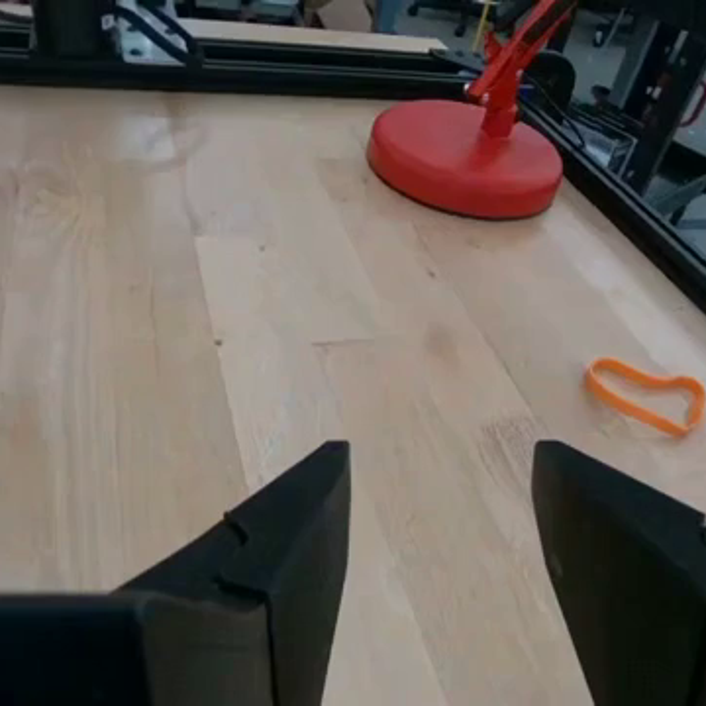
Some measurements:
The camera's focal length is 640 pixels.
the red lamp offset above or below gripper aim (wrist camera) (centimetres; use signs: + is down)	-3.2
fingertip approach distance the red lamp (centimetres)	37.1
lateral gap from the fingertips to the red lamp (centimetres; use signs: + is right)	4.3
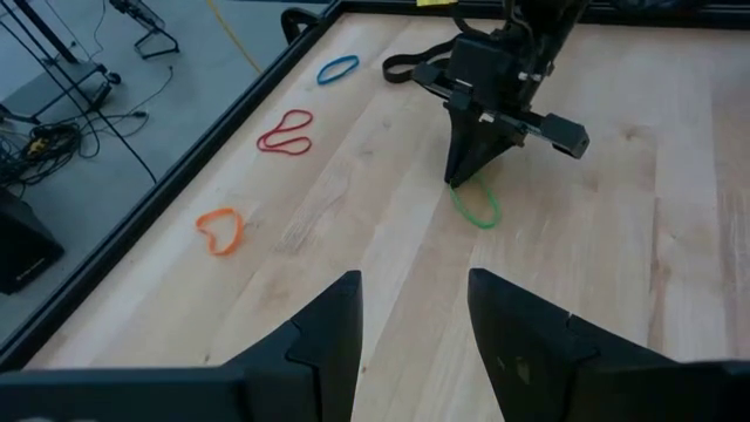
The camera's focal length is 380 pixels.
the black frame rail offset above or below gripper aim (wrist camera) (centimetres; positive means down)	14.9
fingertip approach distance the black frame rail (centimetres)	20.4
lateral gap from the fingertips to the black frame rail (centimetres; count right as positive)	-31.9
